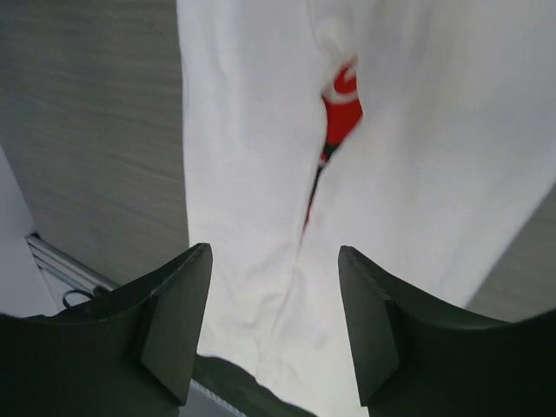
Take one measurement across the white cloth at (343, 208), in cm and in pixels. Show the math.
Physical size ≈ 27.3 cm
Opposite edges: (188, 208), (533, 208)
Apparent size = 533 − 188 = 345 px
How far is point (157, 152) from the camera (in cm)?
32.3
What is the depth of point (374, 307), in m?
0.090
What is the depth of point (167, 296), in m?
0.089
